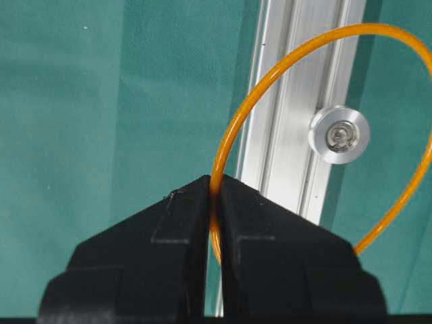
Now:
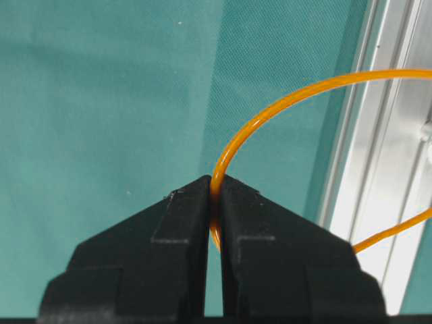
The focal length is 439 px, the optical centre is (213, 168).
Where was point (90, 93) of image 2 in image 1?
[4, 96]
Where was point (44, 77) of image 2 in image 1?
out of view
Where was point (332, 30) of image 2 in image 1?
[229, 30]
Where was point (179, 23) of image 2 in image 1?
[85, 28]
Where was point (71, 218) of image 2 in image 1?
out of view
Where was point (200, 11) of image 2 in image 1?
[103, 16]
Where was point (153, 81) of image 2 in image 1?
[64, 82]
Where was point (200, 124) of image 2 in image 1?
[112, 122]
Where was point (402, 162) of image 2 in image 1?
[297, 150]
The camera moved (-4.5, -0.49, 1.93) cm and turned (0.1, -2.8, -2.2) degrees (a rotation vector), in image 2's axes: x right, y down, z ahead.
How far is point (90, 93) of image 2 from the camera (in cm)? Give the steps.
Match in image 1: (4, 96)
Lens distortion: small
Without the rotation = (4, 96) rotated by (-0.1, 2.8, 2.2) degrees = (33, 91)
Disparity in x = 33 − 90 = -57 px
Pixels from centre = 33 − 213 = -180 px
Depth = (focal length × move right − pixels from centre × move ahead) ÷ disparity = (439 × (-4.5) − (-180) × 1.93) ÷ (-57) = (-1975.5 − (-347.4)) ÷ (-57) = -1628.1 ÷ (-57) = 28.6 cm
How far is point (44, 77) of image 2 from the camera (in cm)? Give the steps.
Match in image 1: out of view, so can't triangulate
Depth ≈ 27.8 cm
